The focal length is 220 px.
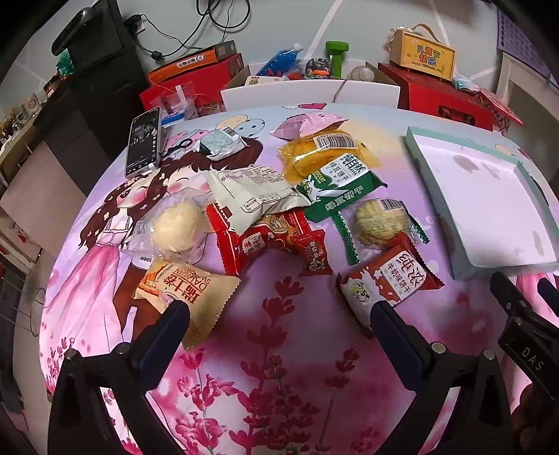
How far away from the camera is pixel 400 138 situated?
10.76 inches

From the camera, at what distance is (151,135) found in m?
0.317

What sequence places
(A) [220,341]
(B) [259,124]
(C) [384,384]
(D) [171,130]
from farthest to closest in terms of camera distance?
(D) [171,130] > (B) [259,124] > (A) [220,341] > (C) [384,384]

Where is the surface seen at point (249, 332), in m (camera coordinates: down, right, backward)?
(0.072, -0.023, -0.157)

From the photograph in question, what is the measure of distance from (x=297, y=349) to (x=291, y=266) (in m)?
0.071

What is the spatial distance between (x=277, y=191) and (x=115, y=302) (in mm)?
214

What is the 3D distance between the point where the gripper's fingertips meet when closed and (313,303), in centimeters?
4.6

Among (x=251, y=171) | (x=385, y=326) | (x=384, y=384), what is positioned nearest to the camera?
(x=385, y=326)

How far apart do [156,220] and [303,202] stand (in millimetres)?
131

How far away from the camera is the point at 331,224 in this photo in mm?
203

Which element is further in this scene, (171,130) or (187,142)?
(171,130)

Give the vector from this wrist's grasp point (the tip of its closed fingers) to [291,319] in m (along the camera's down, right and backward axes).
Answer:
(0.026, 0.010, -0.029)

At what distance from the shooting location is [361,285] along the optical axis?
14.5 cm

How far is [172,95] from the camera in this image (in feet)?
1.336

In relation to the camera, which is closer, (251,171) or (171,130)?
(251,171)

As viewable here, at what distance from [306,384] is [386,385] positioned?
0.061 meters

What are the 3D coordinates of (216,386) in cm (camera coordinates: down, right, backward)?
(11.3, -4.8, -13.5)

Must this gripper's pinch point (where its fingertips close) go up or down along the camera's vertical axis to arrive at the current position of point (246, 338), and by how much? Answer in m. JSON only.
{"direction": "down", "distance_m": 0.042}

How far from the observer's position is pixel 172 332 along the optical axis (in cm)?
8.4

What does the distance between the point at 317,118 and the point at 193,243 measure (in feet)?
0.643

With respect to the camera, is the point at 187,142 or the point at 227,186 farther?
the point at 187,142

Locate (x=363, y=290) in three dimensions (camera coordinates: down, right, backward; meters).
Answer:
(0.035, 0.061, -0.143)

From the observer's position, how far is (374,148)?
0.860 feet

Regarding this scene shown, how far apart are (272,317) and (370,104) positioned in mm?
470

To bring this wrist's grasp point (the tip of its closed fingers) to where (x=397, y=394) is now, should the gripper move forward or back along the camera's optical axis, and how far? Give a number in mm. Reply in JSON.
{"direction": "back", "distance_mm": 19}

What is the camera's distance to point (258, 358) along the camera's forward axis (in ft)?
0.475

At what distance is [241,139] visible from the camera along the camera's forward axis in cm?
27.9
